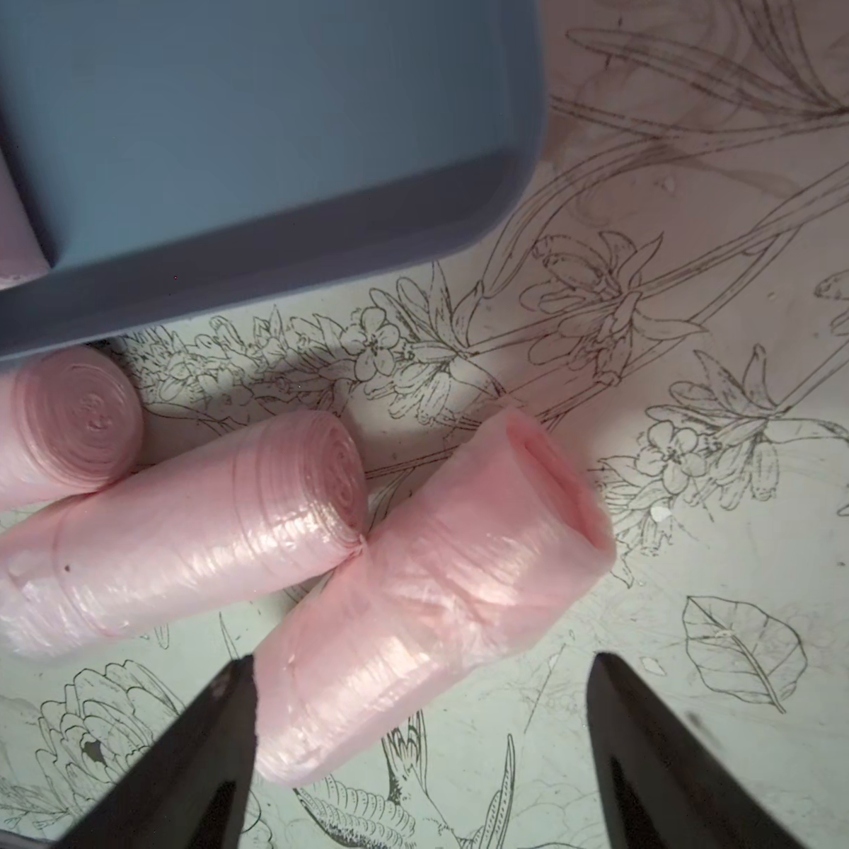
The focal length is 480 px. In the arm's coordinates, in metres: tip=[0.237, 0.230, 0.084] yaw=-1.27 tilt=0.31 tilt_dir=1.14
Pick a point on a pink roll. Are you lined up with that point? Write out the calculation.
Pink roll: at (479, 561)
Going straight down, the gripper lands at: (454, 597)
Error right in the image ≈ 0.006 m
Error up in the image ≈ 0.010 m
Image right, in the arm's axes = (cos(yaw), sin(yaw)) = (cos(-1.27), sin(-1.27)) = (0.296, -0.955)
Image up, in the arm's axes = (-sin(yaw), cos(yaw)) = (0.955, 0.296)
Move = error right × image right + error up × image up = 0.006 × (0.296, -0.955) + 0.010 × (0.955, 0.296) = (0.011, -0.003) m
New position = tip + move = (0.237, 0.230) + (0.011, -0.003) = (0.248, 0.227) m
Length of the move = √(0.011² + (-0.003)²) = 0.011 m
Lined up (within 0.02 m)? 0.011 < 0.02, so yes
